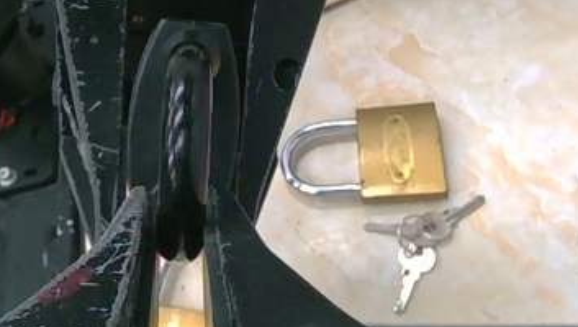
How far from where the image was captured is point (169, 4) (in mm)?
199

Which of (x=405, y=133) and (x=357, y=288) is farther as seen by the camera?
(x=405, y=133)

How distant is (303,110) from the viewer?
49.4cm

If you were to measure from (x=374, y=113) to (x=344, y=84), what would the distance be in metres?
0.045

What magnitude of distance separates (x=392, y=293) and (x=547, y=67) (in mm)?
187

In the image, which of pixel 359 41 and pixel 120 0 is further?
pixel 359 41

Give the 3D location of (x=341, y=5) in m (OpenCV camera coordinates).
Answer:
(0.039, -0.121, 0.541)

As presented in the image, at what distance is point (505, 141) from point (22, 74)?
13.37 inches

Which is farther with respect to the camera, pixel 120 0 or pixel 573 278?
pixel 573 278

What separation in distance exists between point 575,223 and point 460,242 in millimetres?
63

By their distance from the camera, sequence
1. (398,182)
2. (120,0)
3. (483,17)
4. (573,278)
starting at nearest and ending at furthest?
(120,0) → (573,278) → (398,182) → (483,17)

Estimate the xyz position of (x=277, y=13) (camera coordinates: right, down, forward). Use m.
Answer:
(-0.003, -0.041, 0.192)

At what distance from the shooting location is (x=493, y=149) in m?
0.455

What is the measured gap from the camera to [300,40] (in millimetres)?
197

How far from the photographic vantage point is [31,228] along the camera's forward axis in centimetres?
47.4

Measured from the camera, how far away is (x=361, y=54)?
20.17 inches

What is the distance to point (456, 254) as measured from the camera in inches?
16.64

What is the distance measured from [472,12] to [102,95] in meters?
0.383

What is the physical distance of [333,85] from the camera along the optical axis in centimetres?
50.2

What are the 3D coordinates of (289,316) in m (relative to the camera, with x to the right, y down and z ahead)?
(0.000, 0.017, 0.084)

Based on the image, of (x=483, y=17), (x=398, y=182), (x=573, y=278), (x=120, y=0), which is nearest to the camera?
(x=120, y=0)

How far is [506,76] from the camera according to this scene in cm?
48.2

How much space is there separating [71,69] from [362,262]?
27.2 centimetres
